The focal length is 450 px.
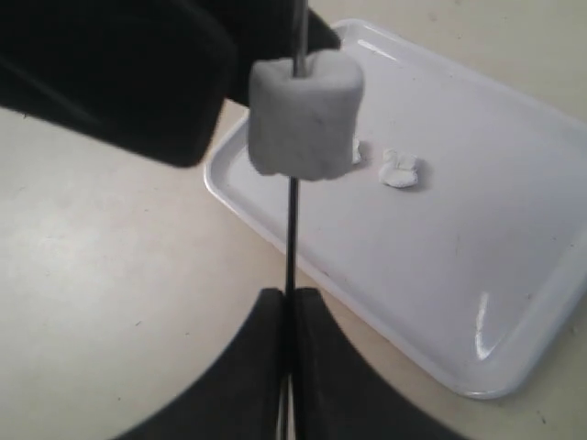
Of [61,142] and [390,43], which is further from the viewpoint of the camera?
[61,142]

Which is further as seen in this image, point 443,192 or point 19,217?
point 19,217

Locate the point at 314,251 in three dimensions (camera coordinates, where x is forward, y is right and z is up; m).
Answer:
(0.317, 0.016, -0.036)

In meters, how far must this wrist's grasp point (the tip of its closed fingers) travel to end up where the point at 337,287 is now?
0.184

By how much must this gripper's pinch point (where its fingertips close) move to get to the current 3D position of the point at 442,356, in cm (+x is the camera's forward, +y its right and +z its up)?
(15.2, 9.1, -6.1)

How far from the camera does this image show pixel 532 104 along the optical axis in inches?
12.55

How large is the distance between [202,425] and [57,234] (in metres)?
0.360

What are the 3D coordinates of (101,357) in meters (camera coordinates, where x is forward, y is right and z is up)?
(0.322, -0.134, -0.110)

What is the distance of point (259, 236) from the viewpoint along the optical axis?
13.04 inches

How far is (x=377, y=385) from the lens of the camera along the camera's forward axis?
7.5 centimetres

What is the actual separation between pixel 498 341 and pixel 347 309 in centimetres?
9.1

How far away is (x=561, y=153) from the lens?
0.305 m

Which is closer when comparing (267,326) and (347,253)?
(267,326)

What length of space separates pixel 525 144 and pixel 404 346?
0.161m

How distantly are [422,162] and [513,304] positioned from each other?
0.110 m

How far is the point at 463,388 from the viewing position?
260mm

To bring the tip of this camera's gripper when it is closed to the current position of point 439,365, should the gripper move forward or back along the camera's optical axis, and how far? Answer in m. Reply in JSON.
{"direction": "forward", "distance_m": 0.149}

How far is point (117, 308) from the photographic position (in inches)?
13.15

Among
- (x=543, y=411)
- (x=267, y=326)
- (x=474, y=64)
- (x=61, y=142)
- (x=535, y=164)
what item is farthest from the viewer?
(x=61, y=142)

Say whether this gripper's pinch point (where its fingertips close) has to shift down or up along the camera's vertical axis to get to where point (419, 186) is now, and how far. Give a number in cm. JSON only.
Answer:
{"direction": "up", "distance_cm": 4.2}

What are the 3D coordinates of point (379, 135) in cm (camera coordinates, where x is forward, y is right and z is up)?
(34.1, 6.6, 5.0)

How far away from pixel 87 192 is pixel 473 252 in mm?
305

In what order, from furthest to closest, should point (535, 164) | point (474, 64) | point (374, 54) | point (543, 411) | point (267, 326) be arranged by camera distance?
1. point (374, 54)
2. point (474, 64)
3. point (535, 164)
4. point (543, 411)
5. point (267, 326)

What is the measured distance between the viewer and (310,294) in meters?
0.111

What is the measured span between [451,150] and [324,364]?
0.897 ft

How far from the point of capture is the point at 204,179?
0.353 metres

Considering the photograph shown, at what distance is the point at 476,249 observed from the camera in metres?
0.293
